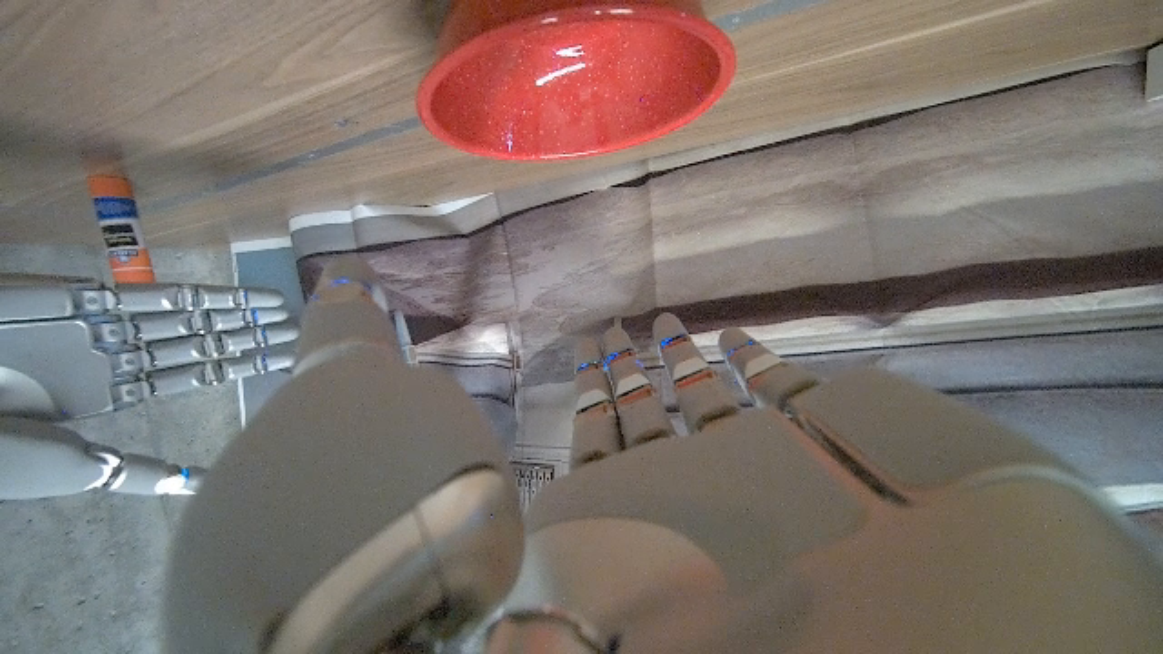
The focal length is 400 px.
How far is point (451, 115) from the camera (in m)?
0.22
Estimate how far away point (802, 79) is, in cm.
34.9
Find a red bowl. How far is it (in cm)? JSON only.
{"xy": [567, 82], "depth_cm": 25.0}
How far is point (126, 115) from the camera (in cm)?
27.2
